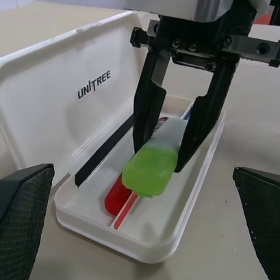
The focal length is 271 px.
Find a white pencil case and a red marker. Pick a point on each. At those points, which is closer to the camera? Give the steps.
White pencil case: pixel (133, 242), depth ≈ 15.5 cm
Red marker: pixel (114, 196), depth ≈ 19.1 cm
Comparison: 15.5 < 19.1
Closer: white pencil case
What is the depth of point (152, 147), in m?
0.180
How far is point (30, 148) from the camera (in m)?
0.179
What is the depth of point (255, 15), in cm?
15.4
